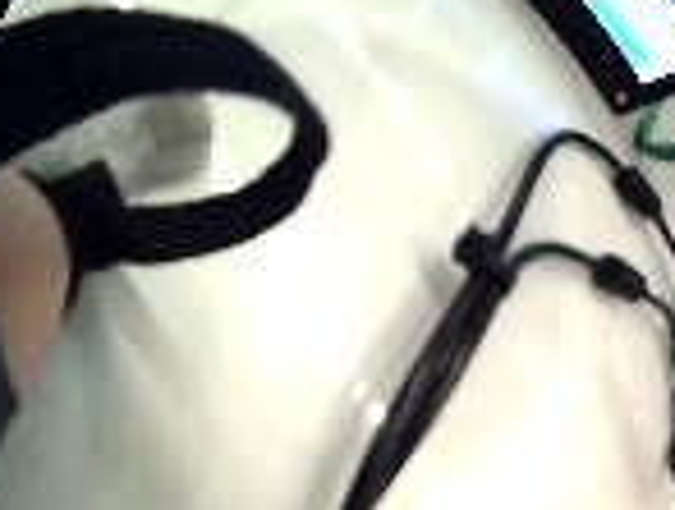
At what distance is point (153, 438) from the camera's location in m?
0.061

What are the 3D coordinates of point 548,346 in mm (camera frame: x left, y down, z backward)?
(-64, 25, -99)

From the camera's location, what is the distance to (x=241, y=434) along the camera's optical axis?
0.217 ft

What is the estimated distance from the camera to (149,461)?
0.059 m

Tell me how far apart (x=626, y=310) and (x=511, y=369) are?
70 millimetres

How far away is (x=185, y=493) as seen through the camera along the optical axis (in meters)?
0.059

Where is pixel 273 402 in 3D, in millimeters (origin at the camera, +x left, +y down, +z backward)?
(13, 29, -70)

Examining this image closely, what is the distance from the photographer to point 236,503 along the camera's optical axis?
0.201ft

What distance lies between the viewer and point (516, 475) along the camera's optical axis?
0.277 ft

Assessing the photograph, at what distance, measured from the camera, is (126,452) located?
0.058 meters

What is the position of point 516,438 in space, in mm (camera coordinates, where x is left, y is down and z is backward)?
(-50, 49, -87)

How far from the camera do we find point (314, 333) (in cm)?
7.7

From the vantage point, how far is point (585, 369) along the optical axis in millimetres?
102
